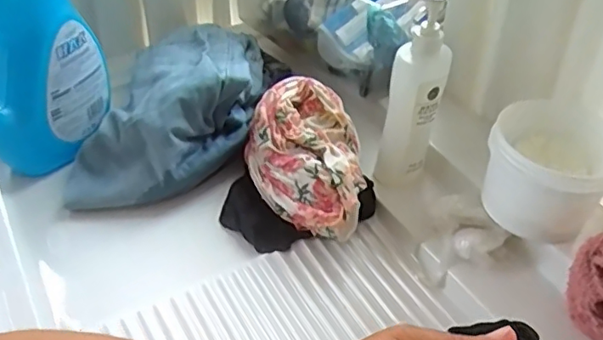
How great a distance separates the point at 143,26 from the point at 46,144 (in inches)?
12.90

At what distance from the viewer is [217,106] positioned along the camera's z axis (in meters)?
0.68

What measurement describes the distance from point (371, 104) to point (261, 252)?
0.27 meters

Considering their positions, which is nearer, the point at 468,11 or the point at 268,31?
the point at 468,11

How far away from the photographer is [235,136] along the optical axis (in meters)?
0.69

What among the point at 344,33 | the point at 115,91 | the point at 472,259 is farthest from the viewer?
the point at 115,91

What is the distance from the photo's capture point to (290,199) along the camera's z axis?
0.60 meters

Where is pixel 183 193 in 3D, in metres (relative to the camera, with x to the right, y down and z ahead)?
(-0.141, 0.028, 0.675)

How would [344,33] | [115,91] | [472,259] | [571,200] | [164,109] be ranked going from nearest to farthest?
1. [571,200]
2. [472,259]
3. [164,109]
4. [344,33]
5. [115,91]

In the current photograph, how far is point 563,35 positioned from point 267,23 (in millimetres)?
436

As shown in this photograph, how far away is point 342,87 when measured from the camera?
77.9 centimetres

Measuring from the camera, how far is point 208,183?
2.270ft

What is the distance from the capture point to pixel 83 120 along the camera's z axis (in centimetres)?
71.6

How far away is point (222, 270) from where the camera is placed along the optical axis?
0.60 meters

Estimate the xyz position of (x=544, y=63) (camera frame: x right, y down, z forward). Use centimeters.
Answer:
(27.0, -11.8, 62.4)

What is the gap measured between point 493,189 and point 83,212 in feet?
1.52

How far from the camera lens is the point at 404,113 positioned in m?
0.62

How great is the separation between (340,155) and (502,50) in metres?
0.24

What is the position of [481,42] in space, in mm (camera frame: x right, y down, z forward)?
(221, -157, 688)

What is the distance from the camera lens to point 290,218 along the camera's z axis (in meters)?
0.62

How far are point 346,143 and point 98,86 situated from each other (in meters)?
0.33

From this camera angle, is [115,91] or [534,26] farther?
[115,91]
